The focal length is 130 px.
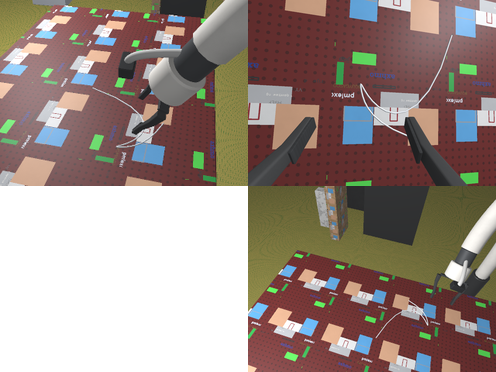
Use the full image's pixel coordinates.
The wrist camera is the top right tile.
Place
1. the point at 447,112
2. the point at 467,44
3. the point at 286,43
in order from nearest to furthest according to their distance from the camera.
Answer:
the point at 286,43, the point at 447,112, the point at 467,44

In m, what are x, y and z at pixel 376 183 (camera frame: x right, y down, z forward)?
(0.007, 0.169, 0.237)

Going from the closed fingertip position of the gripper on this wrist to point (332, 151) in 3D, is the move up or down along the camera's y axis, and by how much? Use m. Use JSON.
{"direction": "down", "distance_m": 0.080}

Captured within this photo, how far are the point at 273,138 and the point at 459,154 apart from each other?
36.3 centimetres

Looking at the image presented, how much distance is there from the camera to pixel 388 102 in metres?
0.251

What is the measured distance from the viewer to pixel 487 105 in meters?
0.296

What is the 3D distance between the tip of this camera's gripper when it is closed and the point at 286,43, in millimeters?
211

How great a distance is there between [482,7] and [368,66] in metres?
0.325

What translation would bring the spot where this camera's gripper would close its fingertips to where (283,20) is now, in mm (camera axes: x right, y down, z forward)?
(-145, -153, 113)

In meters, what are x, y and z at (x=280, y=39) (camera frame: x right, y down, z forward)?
(-0.159, -0.092, 0.221)

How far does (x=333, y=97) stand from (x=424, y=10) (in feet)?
0.881

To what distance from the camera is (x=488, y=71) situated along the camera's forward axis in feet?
0.990

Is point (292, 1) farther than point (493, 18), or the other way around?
point (493, 18)

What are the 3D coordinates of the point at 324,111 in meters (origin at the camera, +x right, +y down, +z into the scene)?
(-0.086, 0.032, 0.227)

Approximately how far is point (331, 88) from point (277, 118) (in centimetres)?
10.1

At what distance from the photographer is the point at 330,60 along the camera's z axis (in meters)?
0.234

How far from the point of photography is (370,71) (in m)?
0.248

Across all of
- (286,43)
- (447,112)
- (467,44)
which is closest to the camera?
(286,43)

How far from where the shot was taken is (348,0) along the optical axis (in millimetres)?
247

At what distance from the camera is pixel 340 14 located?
0.243 metres

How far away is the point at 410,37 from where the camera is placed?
0.268 meters

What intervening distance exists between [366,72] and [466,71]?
0.232m

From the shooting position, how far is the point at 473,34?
0.300 meters

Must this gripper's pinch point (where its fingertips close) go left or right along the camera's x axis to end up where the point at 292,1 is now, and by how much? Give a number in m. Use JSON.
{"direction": "left", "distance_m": 0.133}

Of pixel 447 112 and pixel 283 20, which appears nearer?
pixel 283 20

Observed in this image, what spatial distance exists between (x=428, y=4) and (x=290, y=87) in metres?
0.330

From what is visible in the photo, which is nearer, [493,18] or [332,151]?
[332,151]
